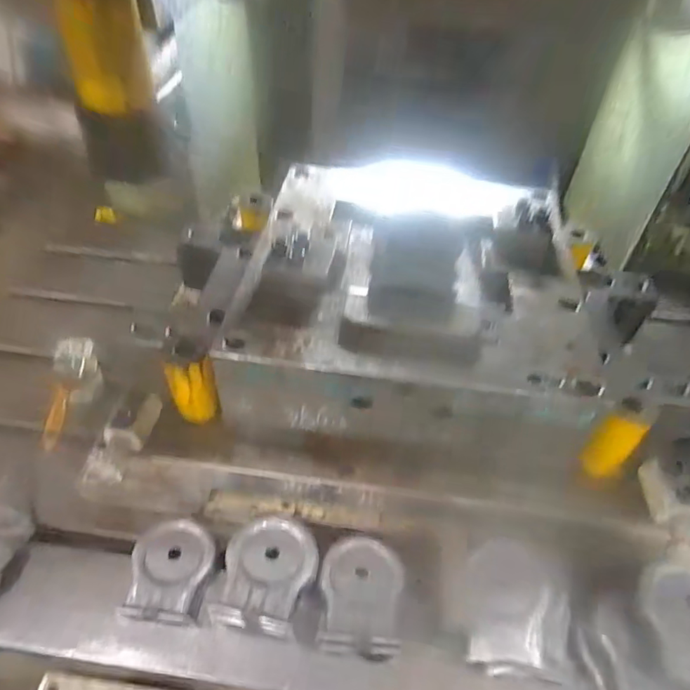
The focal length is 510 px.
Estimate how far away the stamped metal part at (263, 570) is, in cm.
56.3
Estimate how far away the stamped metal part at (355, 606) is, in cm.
58.3
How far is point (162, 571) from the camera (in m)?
0.570
